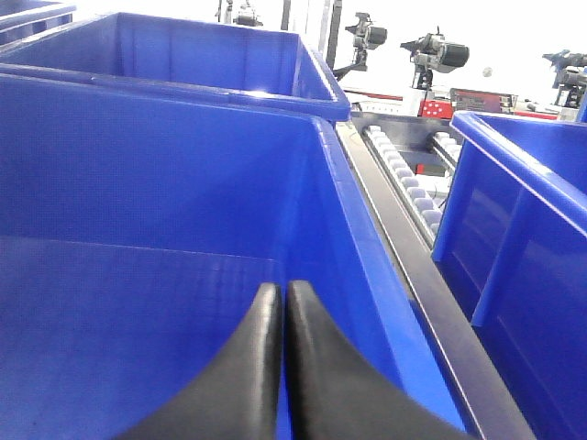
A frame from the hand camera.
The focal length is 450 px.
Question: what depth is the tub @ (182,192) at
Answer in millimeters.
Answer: ~431 millimeters.

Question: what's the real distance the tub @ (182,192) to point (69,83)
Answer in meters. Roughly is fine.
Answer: ~0.13 meters.

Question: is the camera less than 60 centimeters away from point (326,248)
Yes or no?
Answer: Yes.

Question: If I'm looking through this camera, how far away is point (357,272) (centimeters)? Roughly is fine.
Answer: ~22 centimeters.

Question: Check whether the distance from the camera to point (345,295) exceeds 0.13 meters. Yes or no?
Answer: Yes.

